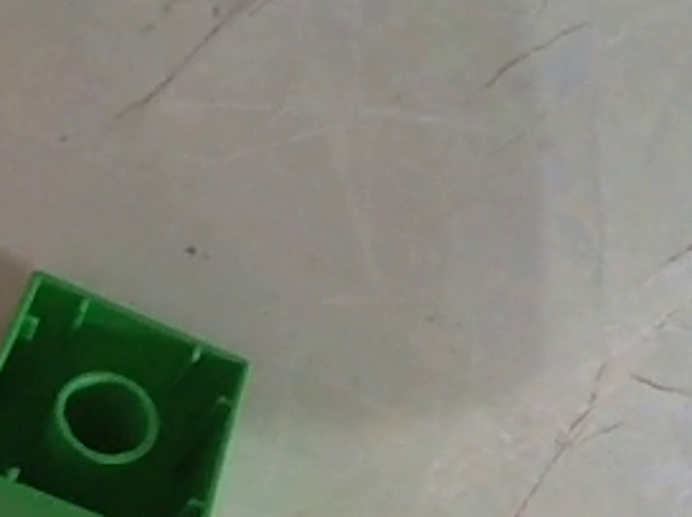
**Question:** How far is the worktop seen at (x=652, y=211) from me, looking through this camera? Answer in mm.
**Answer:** Depth: 157 mm.

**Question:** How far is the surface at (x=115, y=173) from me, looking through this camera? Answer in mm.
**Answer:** Depth: 138 mm.

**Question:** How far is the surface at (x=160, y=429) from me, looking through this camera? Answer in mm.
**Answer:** Depth: 128 mm.

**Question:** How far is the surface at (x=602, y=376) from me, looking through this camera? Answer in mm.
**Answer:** Depth: 156 mm.

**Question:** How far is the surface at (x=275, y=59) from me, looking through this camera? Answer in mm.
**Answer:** Depth: 143 mm.

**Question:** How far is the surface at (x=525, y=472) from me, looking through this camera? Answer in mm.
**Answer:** Depth: 154 mm.

